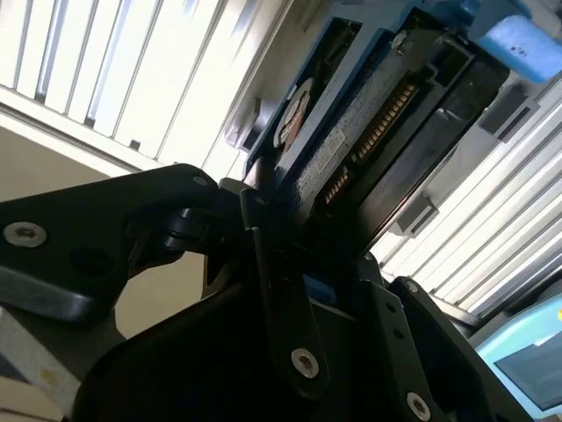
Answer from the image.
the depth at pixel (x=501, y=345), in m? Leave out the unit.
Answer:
0.395
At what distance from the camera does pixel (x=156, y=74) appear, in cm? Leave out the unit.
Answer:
27.5
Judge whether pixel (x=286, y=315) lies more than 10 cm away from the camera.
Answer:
No
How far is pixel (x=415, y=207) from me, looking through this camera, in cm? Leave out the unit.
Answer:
32.3
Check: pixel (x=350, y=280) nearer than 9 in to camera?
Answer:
Yes
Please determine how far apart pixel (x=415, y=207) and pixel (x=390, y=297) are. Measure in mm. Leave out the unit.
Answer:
247
